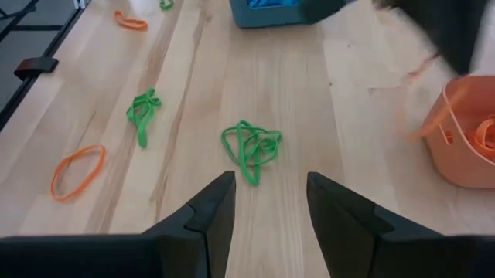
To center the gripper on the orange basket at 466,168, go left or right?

Right

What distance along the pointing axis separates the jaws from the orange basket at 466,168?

9.9 cm

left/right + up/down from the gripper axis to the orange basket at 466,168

Right 18.0 cm / down 4.5 cm

